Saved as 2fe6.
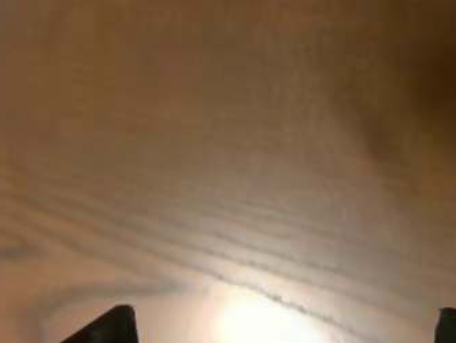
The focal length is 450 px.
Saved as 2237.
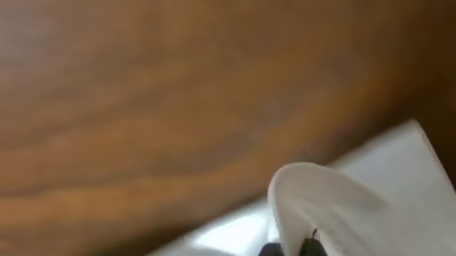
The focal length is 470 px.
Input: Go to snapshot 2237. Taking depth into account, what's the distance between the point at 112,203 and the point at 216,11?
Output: 9.6 cm.
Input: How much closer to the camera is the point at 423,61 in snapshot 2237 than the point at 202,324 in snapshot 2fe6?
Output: 6.3 cm.
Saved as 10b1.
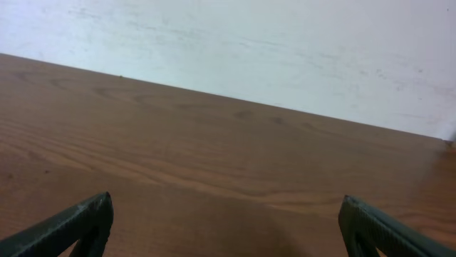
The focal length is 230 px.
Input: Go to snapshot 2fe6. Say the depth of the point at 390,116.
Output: 18.3 cm.
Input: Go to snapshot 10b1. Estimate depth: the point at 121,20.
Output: 54.4 cm.
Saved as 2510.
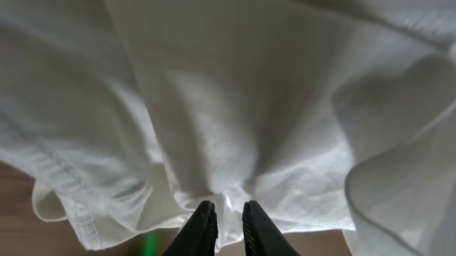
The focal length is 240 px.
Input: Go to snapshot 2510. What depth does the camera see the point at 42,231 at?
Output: 19.5 cm.
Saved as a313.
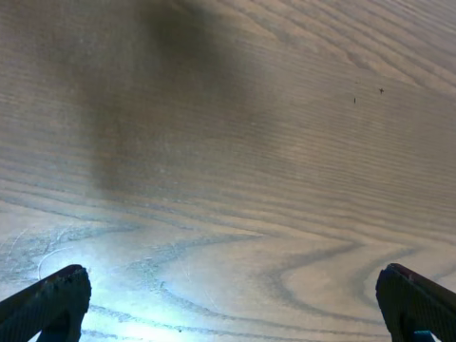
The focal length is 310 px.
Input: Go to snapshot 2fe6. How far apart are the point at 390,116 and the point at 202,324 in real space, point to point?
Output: 13.2 cm.
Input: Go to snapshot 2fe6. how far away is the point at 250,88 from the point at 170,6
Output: 5.7 cm.
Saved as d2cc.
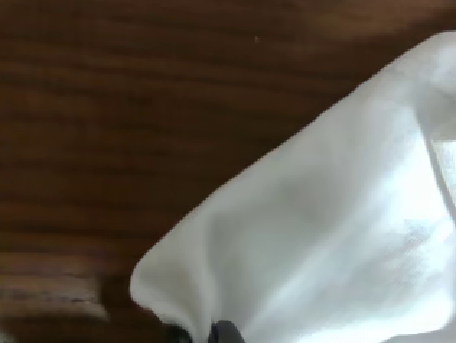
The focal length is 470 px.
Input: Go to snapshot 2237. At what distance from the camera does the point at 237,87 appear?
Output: 18.8 cm.
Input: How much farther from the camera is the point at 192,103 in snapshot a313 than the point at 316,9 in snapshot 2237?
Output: 8.7 cm.
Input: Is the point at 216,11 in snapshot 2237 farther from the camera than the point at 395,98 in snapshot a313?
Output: No.
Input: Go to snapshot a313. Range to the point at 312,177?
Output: 29.4 cm.
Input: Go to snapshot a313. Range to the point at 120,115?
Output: 24.1 cm.
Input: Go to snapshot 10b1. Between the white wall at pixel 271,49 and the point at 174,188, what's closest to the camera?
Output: The point at 174,188.
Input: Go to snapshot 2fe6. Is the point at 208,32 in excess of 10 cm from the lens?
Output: Yes.
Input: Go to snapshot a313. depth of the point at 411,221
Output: 33.2 cm.
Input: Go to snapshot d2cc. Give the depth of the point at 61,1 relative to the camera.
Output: 10.3 cm.
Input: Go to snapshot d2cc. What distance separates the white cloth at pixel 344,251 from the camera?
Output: 11.5 cm.
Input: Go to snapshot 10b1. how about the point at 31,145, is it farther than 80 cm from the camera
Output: No.
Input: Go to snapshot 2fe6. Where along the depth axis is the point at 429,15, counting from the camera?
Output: 17.6 cm.
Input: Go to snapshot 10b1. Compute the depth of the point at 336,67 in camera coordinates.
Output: 54.6 cm.
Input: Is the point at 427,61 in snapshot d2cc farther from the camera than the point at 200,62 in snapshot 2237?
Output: No.
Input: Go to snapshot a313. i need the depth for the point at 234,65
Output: 27.2 cm.
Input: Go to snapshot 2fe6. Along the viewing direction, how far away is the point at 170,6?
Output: 21.8 cm.
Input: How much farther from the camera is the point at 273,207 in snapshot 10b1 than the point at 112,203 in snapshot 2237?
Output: 10.1 cm.
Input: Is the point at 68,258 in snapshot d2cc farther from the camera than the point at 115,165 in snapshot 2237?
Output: No.
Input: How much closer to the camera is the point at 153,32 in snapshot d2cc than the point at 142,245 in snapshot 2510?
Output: 11.3 cm.
